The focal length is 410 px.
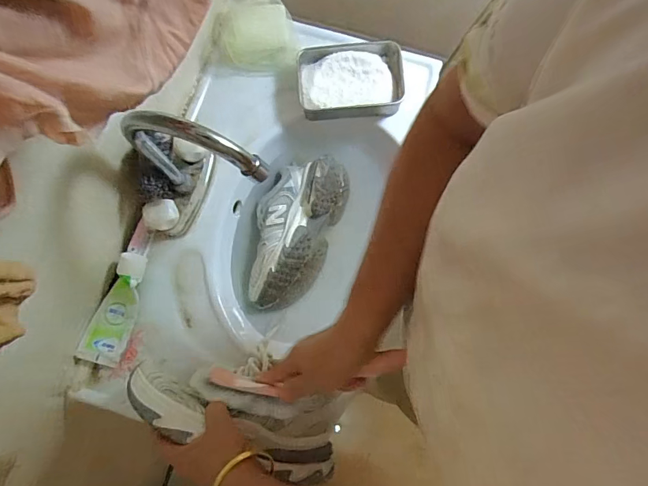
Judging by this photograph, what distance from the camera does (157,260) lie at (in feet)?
1.811

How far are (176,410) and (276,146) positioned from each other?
36.9 cm

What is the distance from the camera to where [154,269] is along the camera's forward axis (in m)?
0.548

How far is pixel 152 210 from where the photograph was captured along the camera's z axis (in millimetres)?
518

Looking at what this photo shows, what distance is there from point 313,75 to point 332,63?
3.2 centimetres

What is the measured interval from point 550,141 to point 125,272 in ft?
1.619

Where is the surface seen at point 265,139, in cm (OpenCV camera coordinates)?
(-8.4, -14.9, 59.4)

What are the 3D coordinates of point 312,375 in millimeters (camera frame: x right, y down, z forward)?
(-10, 122, 378)

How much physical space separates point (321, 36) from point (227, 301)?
0.414 metres

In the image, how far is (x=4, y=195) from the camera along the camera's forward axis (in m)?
0.241

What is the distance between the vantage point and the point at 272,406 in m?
0.419

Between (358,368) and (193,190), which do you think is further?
(193,190)

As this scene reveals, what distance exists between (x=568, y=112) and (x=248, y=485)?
14.27 inches

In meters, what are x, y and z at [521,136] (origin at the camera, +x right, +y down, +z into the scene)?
(0.085, -0.046, 0.176)

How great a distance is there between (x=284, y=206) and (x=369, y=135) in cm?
16.4

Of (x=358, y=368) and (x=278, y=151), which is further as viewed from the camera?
(x=278, y=151)

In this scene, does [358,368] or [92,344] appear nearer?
[358,368]

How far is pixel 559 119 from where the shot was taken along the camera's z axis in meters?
0.160

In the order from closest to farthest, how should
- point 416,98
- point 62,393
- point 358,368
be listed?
point 358,368 < point 62,393 < point 416,98

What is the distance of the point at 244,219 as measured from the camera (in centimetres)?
62.0

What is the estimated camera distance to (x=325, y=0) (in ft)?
2.596

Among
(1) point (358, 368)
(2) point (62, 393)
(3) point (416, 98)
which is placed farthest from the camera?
(3) point (416, 98)

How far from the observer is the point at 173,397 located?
434 mm
